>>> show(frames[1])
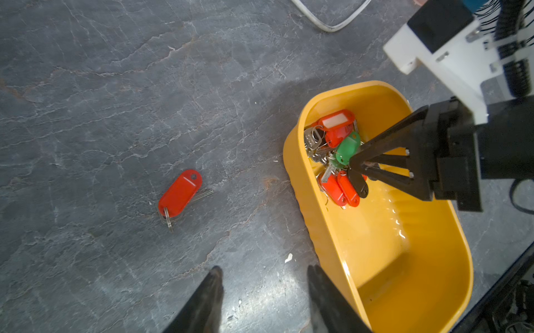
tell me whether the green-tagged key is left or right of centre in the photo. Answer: right
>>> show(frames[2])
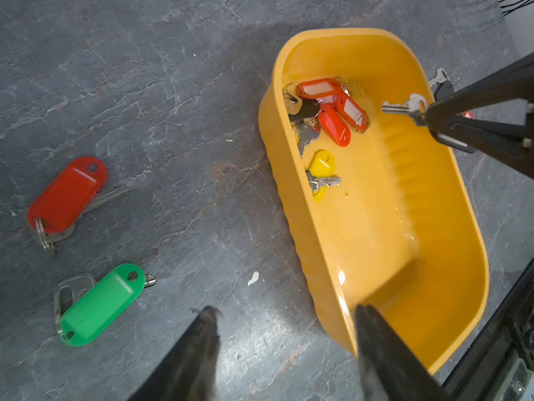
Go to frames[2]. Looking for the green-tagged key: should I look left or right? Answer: left
